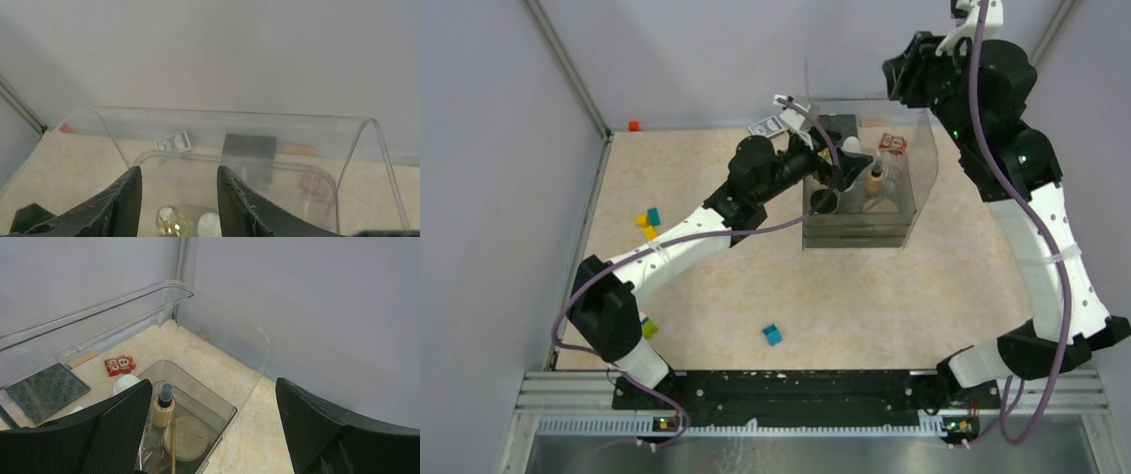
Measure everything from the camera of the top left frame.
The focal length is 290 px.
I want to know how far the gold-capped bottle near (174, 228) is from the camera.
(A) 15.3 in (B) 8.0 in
(A) 15.3 in
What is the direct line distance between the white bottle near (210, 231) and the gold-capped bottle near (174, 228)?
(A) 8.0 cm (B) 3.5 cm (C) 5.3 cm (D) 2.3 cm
(C) 5.3 cm
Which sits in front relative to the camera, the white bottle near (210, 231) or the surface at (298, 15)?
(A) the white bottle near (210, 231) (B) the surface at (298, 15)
(A) the white bottle near (210, 231)
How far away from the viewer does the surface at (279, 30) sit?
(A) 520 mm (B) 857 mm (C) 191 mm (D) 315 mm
(A) 520 mm
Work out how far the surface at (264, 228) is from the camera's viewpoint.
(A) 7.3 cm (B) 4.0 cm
(A) 7.3 cm
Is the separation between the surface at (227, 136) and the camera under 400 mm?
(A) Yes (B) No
(B) No
